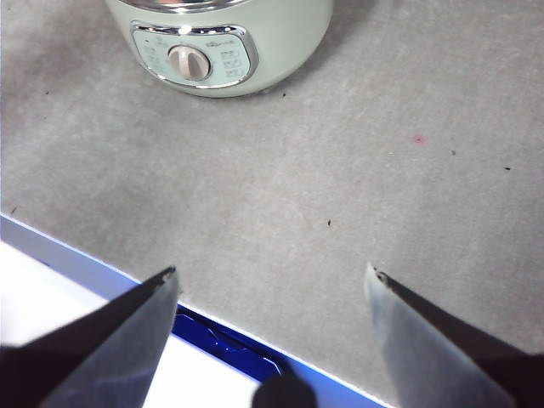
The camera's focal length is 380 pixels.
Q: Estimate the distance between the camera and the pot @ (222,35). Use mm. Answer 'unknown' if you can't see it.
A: around 341 millimeters
